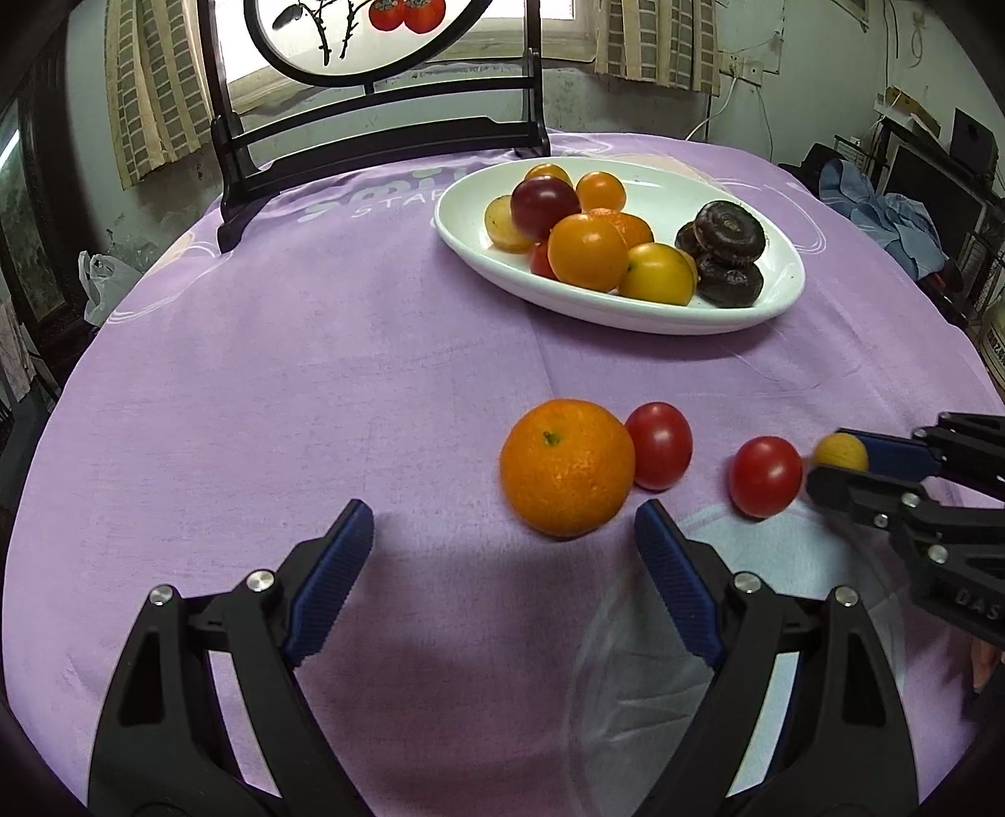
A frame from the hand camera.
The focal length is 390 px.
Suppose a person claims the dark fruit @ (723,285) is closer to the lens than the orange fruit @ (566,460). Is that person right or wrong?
Wrong
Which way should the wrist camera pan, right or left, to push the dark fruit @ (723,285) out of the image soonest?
Left
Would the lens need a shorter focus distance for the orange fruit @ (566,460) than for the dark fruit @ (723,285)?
Yes
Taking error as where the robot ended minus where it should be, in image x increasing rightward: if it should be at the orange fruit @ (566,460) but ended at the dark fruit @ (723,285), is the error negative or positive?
Positive
